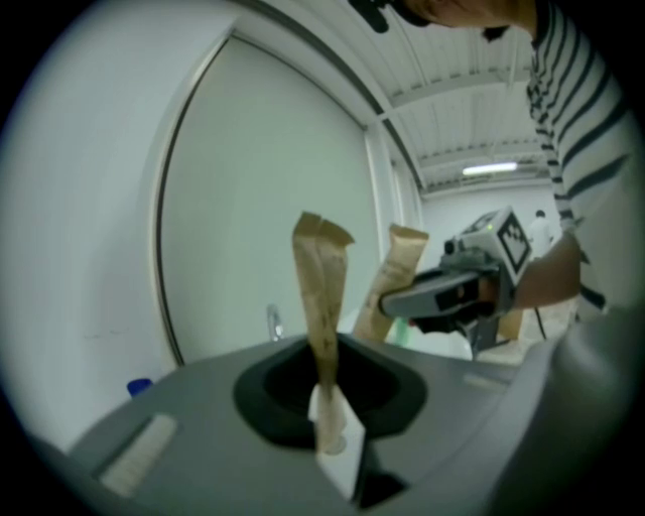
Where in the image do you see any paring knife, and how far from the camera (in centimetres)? Paring knife not found
